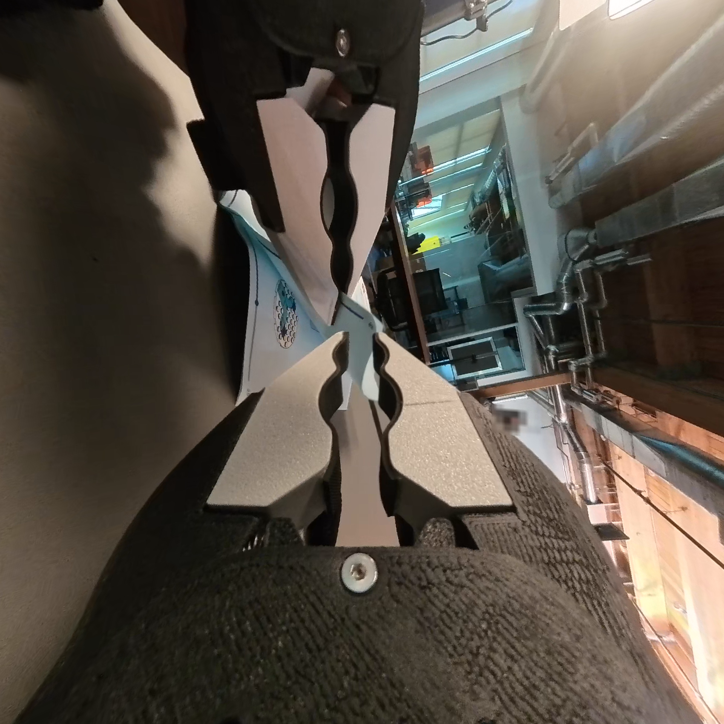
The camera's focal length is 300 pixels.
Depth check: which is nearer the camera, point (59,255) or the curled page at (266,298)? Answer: Point (59,255) sits closer.
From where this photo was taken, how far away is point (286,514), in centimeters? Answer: It's 6.5 cm away.
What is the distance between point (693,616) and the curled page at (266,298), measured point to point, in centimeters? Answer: They're about 636.0 cm apart.
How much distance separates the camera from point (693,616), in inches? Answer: Roughly 148.4 in from the viewpoint.
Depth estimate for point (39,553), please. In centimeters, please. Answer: I'd say 7.4 cm.
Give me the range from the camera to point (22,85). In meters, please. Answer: I'd estimate 0.094 m.
